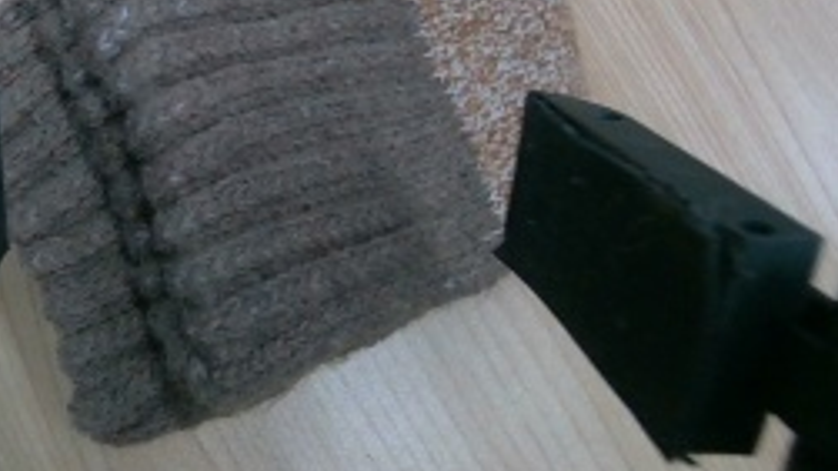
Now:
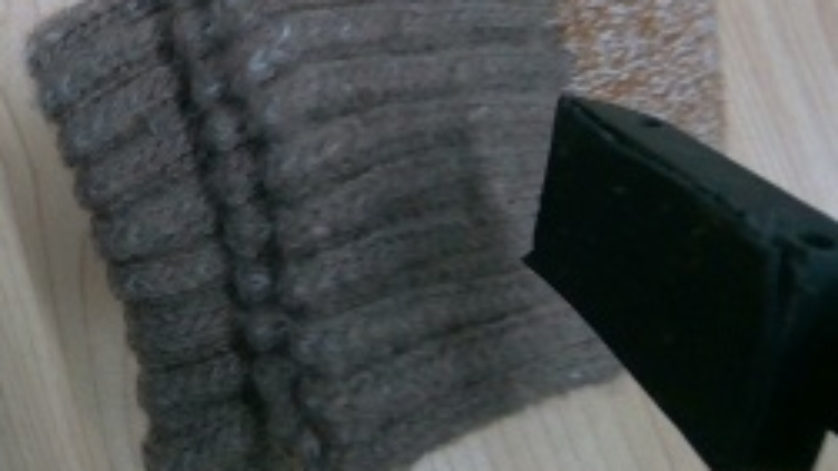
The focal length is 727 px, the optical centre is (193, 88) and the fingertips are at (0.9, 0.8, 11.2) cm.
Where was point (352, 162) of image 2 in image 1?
[200, 117]
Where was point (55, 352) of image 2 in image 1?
[13, 356]
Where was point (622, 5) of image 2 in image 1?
out of view
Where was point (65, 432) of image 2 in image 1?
[33, 432]
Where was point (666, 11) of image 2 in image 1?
out of view
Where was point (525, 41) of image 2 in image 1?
out of view
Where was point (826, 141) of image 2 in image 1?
[715, 62]
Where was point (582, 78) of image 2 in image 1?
[429, 24]
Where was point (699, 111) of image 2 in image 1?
[545, 41]
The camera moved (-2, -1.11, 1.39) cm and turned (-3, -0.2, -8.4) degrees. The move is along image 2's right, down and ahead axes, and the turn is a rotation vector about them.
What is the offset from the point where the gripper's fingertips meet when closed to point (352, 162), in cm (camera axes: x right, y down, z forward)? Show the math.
Match in image 1: (200, 117)
Lens distortion: small
Corrected for the turn = (200, 117) rotated by (3, 0.2, 8.4) degrees = (201, 80)
Disparity in x = 201 - 352 = -151 px
Pixels from centre = 201 - 193 = 8 px
Depth = (focal length · move right - pixels from centre · move ahead) / disparity = (727 · (-2) - 8 · 1.39) / (-151) = (-1454 - 11.12) / (-151) = -1465.12 / (-151) = 9.7 cm
Right of the camera = (x - centre x) · depth / focal length = (352 - 193) · 9.7 / 727 = 2.1 cm
Down from the camera = (y - centre y) · depth / focal length = (162 - 88) · 9.7 / 727 = 1.0 cm
Offset = (right, down, depth) - fingertips = (2.1, 1.0, 9.7) - (0.9, 0.8, 11.2) = (1.2, 0.2, -1.5) cm
Between the fingers? yes
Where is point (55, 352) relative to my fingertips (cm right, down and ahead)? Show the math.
Match in image 1: (13, 356)
Lens distortion: small
Corrected for the turn = (13, 356) rotated by (3, 0.2, 8.4) degrees = (-15, 285)
Disparity in x = -15 - 55 = -70 px
Pixels from centre = -15 - 193 = -208 px
Depth = (focal length · move right - pixels from centre · move ahead) / disparity = (727 · (-2) - (-208) · 1.39) / (-70) = (-1454 - (-289.12)) / (-70) = -1164.88 / (-70) = 16.6 cm
Right of the camera = (x - centre x) · depth / focal length = (55 - 193) · 16.6 / 727 = -3.2 cm
Down from the camera = (y - centre y) · depth / focal length = (352 - 88) · 16.6 / 727 = 6.0 cm
Offset = (right, down, depth) - fingertips = (-3.2, 6.0, 16.6) - (0.9, 0.8, 11.2) = (-4.1, 5.2, 5.4) cm
Between the fingers? no
